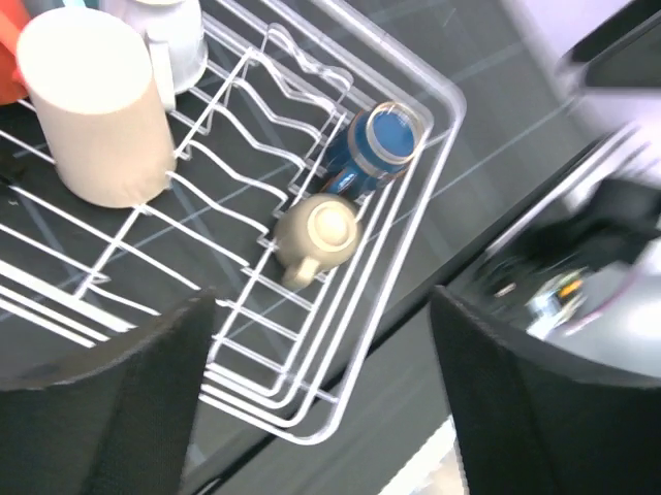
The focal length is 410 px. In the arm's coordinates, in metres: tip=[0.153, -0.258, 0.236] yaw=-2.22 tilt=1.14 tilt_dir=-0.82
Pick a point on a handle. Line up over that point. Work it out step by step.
Handle: pixel (300, 275)
Where the gripper would land: (234, 325)
Gap right in the picture ≈ 0.040 m
Gap up in the picture ≈ 0.037 m
Picture right, in the arm's axes = (cos(yaw), sin(yaw)) = (cos(-2.22), sin(-2.22)) = (-0.605, -0.797)
Picture up, in the arm's axes = (-sin(yaw), cos(yaw)) = (0.797, -0.605)
Move = gap right × picture right + gap up × picture up = 0.040 × (-0.605, -0.797) + 0.037 × (0.797, -0.605) = (0.005, -0.054) m
Goal = tip + move = (0.153, -0.258) + (0.005, -0.054) = (0.158, -0.312) m
Length of the move = √(0.005² + (-0.054)²) = 0.054 m
Lined up already (within 0.02 m)? 0.054 ≥ 0.02, so no
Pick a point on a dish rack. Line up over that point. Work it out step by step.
Dish rack: pixel (332, 83)
Where the gripper would land: (234, 325)
Gap right in the picture ≈ 0.089 m
Gap up in the picture ≈ 0.261 m
Picture right, in the arm's axes = (cos(yaw), sin(yaw)) = (cos(-2.22), sin(-2.22)) = (-0.605, -0.797)
Picture up, in the arm's axes = (-sin(yaw), cos(yaw)) = (0.797, -0.605)
Move = gap right × picture right + gap up × picture up = 0.089 × (-0.605, -0.797) + 0.261 × (0.797, -0.605) = (0.154, -0.229) m
Goal = tip + move = (0.153, -0.258) + (0.154, -0.229) = (0.307, -0.487) m
Length of the move = √(0.154² + (-0.229)²) = 0.276 m
Lined up already (within 0.02 m)? 0.276 ≥ 0.02, so no
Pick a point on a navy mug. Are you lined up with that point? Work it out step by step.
Navy mug: pixel (370, 154)
Where the gripper would land: (234, 325)
Gap right in the picture ≈ 0.084 m
Gap up in the picture ≈ 0.130 m
Picture right, in the arm's axes = (cos(yaw), sin(yaw)) = (cos(-2.22), sin(-2.22)) = (-0.605, -0.797)
Picture up, in the arm's axes = (-sin(yaw), cos(yaw)) = (0.797, -0.605)
Move = gap right × picture right + gap up × picture up = 0.084 × (-0.605, -0.797) + 0.130 × (0.797, -0.605) = (0.053, -0.146) m
Goal = tip + move = (0.153, -0.258) + (0.053, -0.146) = (0.206, -0.404) m
Length of the move = √(0.053² + (-0.146)²) = 0.155 m
Lined up (within 0.02 m)? 0.155 ≥ 0.02, so no
